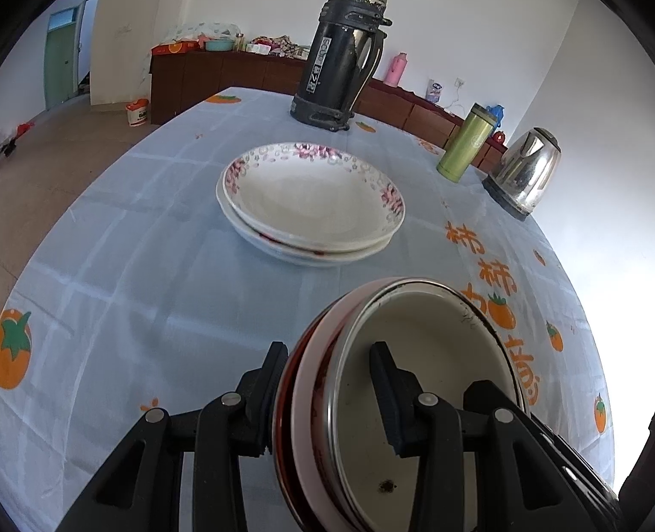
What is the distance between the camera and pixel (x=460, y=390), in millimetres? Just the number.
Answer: 115
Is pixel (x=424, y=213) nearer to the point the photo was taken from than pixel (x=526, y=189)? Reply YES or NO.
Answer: YES
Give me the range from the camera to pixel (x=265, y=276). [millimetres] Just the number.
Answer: 216
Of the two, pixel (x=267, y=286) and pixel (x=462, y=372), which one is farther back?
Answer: pixel (x=267, y=286)
